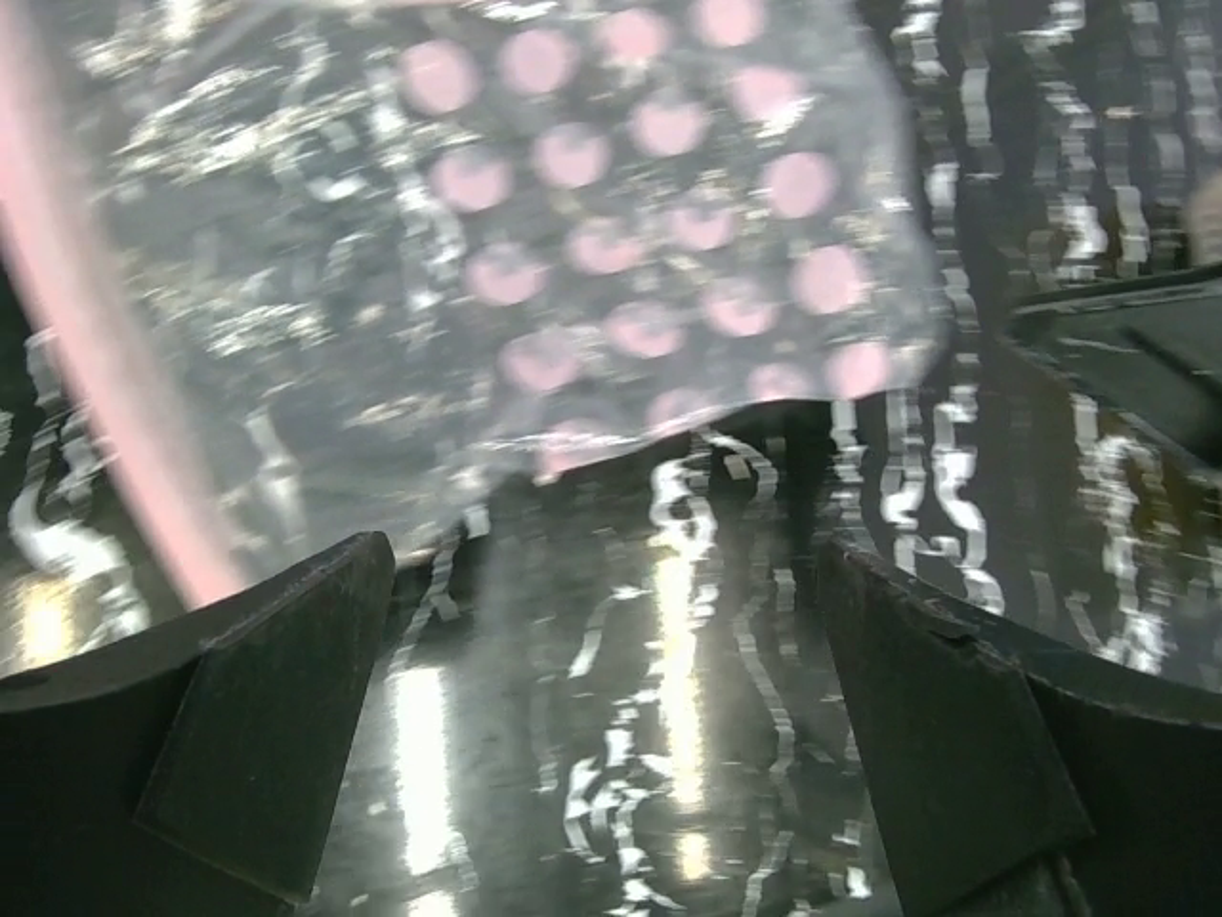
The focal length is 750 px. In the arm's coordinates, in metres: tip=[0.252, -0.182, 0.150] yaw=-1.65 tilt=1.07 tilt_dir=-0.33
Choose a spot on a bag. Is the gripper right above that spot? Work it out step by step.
Bag: at (631, 230)
Spot straight below the gripper: (443, 567)
Error right in the picture: about 0.063 m
Error up in the picture: about 0.136 m
Picture right, in the arm's axes = (cos(yaw), sin(yaw)) = (cos(-1.65), sin(-1.65)) = (-0.079, -0.997)
Picture up, in the arm's axes = (-sin(yaw), cos(yaw)) = (0.997, -0.079)
Move = error right * picture right + error up * picture up = 0.063 * (-0.079, -0.997) + 0.136 * (0.997, -0.079) = (0.131, -0.074) m
Target = tip + move = (0.252, -0.182) + (0.131, -0.074) = (0.383, -0.256) m
Length of the move = sqrt(0.131^2 + (-0.074)^2) = 0.150 m
Lined up (within 0.02 m)? 0.150 >= 0.02, so no
